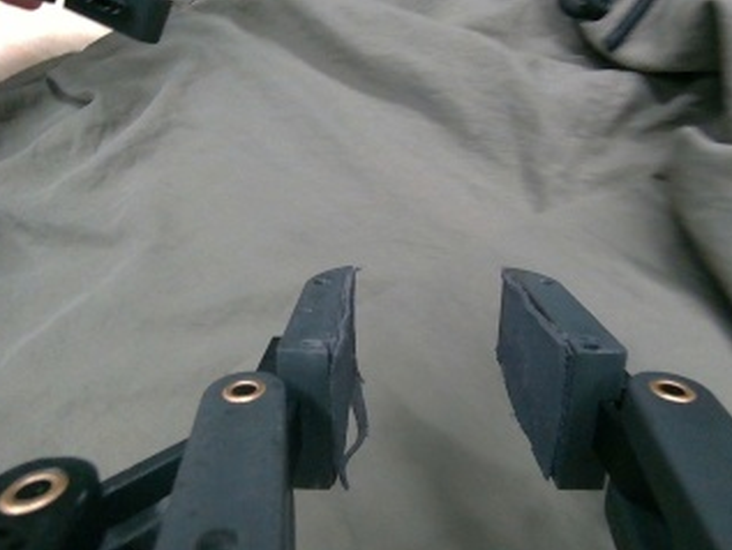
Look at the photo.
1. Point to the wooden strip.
No wooden strip in view.
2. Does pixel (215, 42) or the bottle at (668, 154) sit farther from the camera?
No bottle visible.
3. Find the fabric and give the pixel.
(243, 172)
